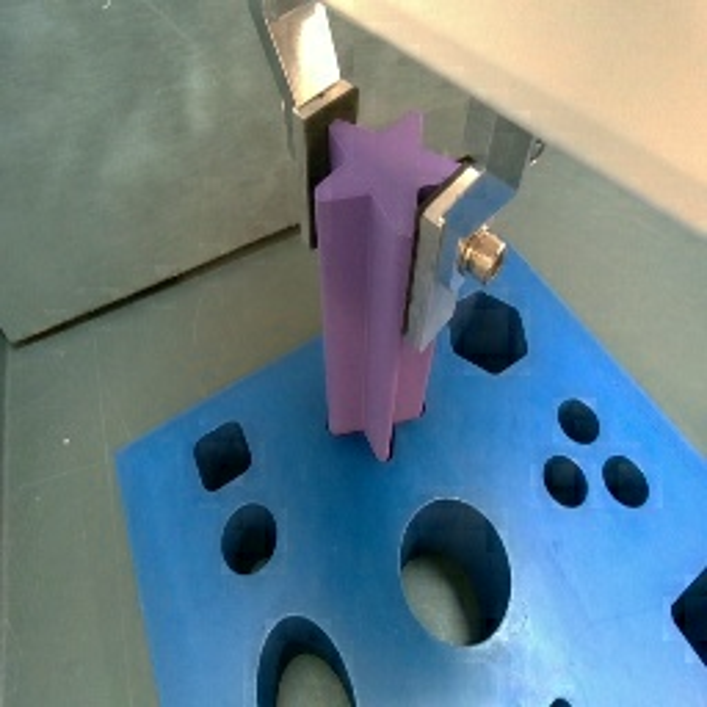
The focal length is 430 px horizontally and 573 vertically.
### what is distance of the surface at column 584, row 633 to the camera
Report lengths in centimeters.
15.6

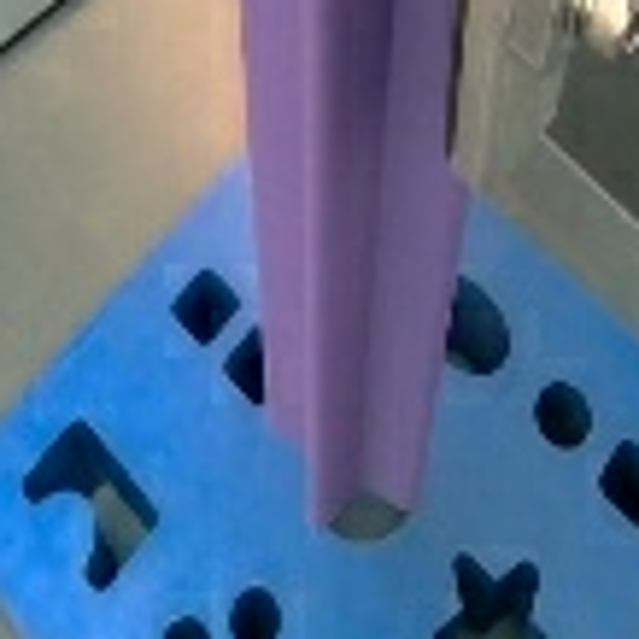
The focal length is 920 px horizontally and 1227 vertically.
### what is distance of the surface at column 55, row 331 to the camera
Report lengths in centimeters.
44.4

